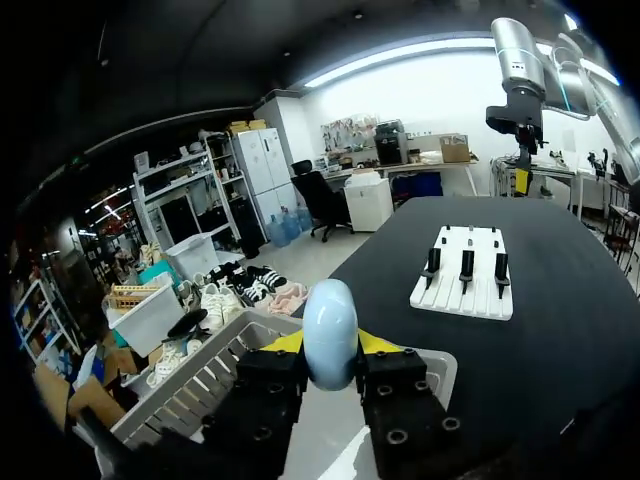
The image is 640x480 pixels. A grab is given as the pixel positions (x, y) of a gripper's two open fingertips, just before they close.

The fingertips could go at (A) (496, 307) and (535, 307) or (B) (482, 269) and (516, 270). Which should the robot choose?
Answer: B

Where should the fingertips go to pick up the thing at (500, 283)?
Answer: [[488, 279], [512, 280]]

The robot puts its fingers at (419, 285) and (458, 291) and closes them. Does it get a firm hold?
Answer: No

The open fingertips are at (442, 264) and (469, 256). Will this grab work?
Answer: No

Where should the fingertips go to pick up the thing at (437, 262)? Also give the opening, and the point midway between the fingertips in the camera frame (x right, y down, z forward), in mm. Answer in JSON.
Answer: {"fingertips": [[415, 268], [451, 273]], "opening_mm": 64, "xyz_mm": [160, 31, 319]}

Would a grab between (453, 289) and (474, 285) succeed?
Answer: Yes

